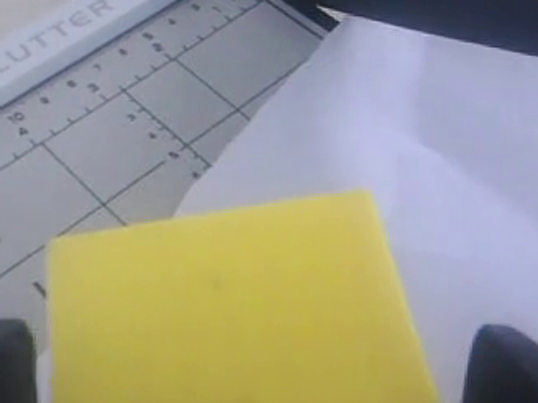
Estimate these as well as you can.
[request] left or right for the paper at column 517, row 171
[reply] right
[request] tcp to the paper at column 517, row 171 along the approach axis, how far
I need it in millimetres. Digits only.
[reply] 98
